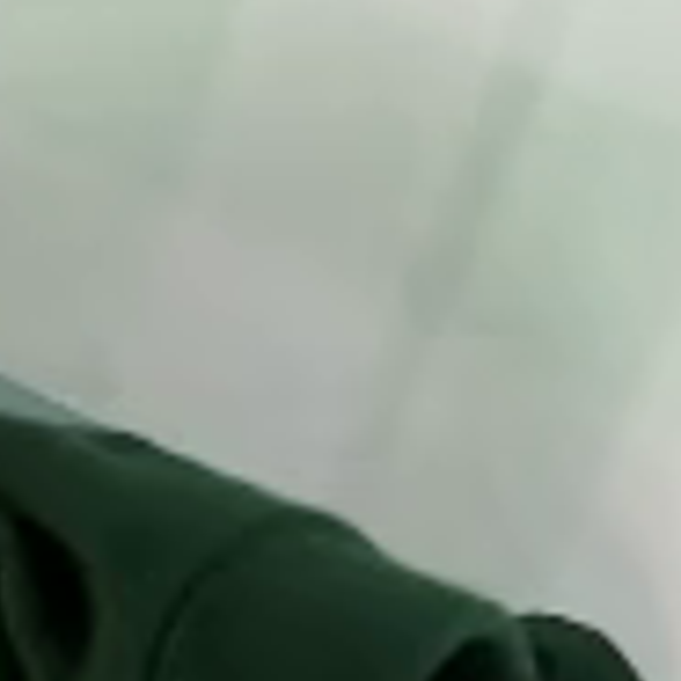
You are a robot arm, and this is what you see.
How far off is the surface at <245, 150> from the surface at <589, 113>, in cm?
5.4 centimetres
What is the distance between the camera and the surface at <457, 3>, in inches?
10.0 inches
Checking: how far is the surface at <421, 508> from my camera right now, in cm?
27.6 centimetres
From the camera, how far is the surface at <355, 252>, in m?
0.268 metres
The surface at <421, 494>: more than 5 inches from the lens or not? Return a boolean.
true
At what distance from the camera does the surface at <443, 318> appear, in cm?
26.6 centimetres
